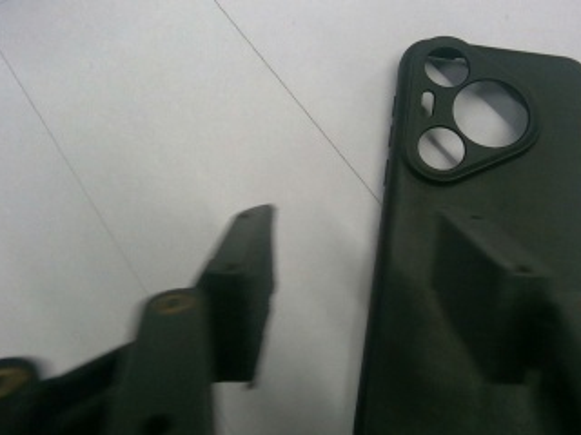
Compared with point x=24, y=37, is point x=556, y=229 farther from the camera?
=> No.
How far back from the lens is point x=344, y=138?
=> 0.162 metres.
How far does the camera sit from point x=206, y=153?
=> 0.164 metres.
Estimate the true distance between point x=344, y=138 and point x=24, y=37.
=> 0.152 metres.
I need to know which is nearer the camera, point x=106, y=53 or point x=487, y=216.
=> Point x=487, y=216.
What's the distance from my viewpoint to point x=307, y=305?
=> 0.145 metres.
